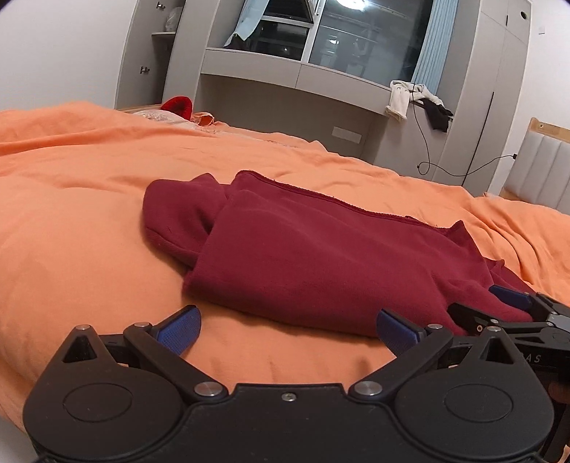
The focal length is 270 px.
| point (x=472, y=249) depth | 36.4 cm |
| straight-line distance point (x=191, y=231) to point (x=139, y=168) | 21.8 cm |
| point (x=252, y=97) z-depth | 220.9 cm |
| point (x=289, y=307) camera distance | 15.7 cm |
